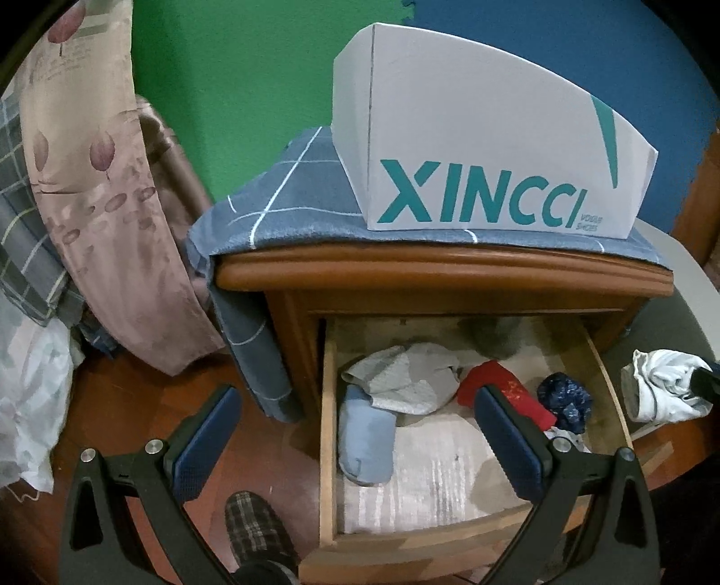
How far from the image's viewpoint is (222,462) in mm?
462

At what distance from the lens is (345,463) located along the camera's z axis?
229 mm

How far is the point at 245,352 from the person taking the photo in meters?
0.229

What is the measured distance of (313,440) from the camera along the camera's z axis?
51.4 cm

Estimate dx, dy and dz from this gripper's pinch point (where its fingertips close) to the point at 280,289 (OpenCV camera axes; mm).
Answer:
(-45, -44, 27)

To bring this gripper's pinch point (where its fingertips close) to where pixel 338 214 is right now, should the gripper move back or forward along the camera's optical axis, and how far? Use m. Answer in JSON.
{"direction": "forward", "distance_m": 0.030}

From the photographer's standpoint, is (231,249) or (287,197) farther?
(287,197)

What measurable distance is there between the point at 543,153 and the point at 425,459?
299 millimetres

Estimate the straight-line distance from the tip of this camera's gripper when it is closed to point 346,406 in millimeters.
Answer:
147

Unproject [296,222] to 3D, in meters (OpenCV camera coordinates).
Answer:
(-0.035, -0.046, 0.149)

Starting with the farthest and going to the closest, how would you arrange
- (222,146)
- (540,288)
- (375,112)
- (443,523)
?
(222,146)
(443,523)
(540,288)
(375,112)

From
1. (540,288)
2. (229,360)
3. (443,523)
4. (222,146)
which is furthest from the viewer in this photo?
(229,360)

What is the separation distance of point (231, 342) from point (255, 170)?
18.12 inches

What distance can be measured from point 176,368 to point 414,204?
2.108ft

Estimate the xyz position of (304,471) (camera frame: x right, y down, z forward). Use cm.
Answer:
(-10.5, 32.5, 46.7)

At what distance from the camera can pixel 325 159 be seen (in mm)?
254

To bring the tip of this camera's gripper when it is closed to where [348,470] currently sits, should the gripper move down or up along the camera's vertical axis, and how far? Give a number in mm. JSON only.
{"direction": "down", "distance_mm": 120}

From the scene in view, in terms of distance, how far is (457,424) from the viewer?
0.951 feet

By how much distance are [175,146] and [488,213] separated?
0.651m

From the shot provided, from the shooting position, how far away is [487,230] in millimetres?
158

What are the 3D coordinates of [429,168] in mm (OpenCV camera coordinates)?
(37, -71, 129)

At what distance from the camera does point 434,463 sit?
259 mm

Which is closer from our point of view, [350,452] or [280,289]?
[280,289]

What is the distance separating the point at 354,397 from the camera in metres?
0.264

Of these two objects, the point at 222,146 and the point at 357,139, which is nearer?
the point at 357,139

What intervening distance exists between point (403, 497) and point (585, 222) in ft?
1.009

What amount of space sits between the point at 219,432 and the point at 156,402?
673mm
